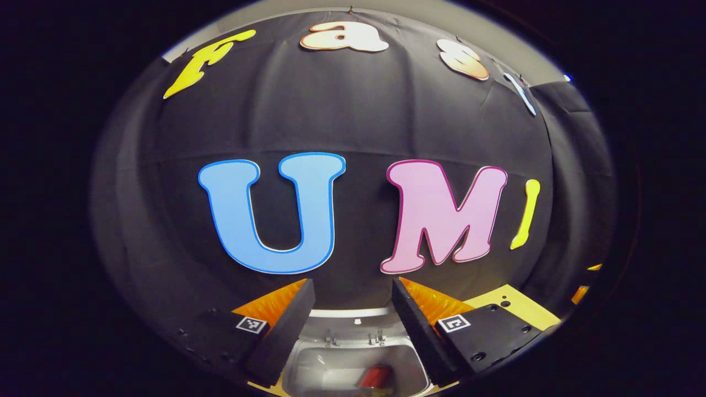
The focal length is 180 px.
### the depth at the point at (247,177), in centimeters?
~30.3 centimeters

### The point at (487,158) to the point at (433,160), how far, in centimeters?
~18.6 centimeters

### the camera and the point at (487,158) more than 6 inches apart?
Yes

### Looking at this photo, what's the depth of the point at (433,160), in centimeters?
~35.0 centimeters

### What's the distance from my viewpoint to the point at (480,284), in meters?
~0.478 meters

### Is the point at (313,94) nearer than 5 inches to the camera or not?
No

